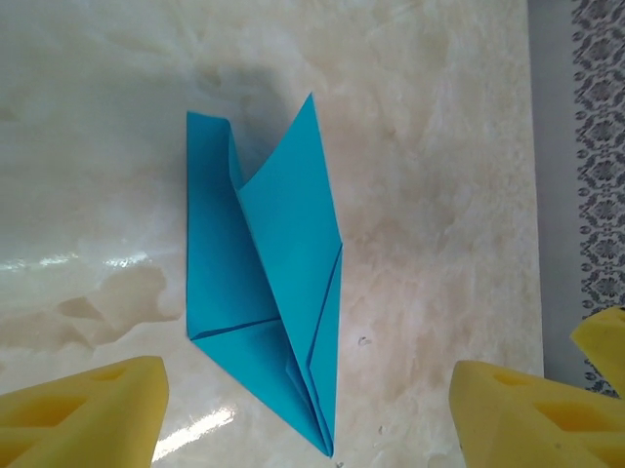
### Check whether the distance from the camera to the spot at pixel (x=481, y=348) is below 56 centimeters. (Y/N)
Y.

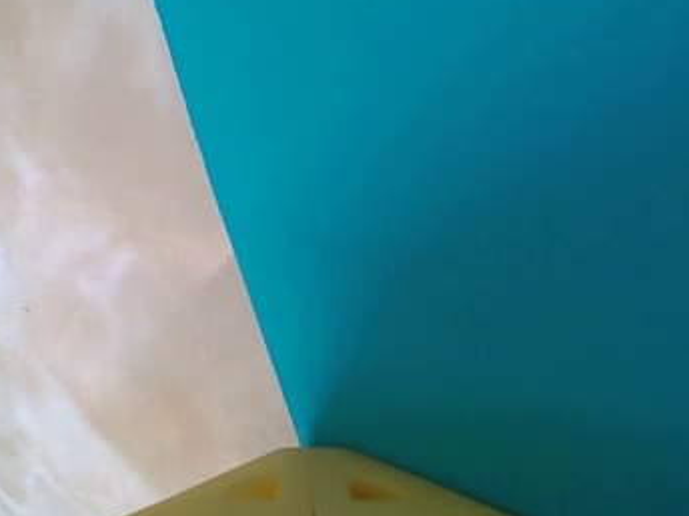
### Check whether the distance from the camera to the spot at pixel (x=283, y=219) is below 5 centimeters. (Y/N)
N.

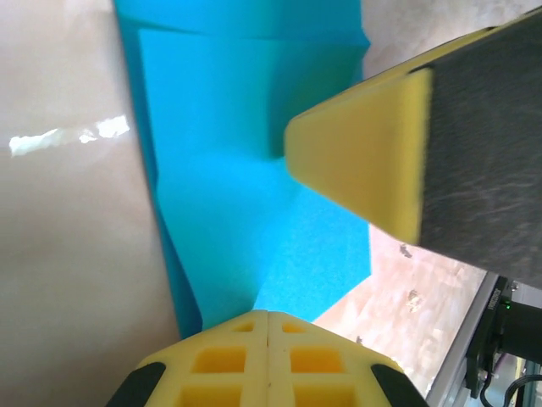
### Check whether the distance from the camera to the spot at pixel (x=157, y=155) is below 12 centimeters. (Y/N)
Y.

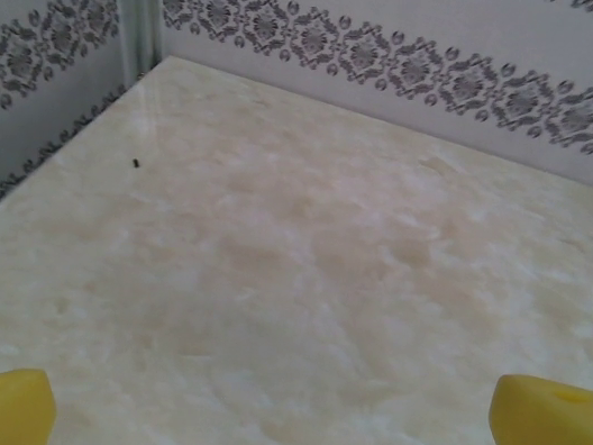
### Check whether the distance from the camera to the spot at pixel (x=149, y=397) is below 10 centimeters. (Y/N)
N.

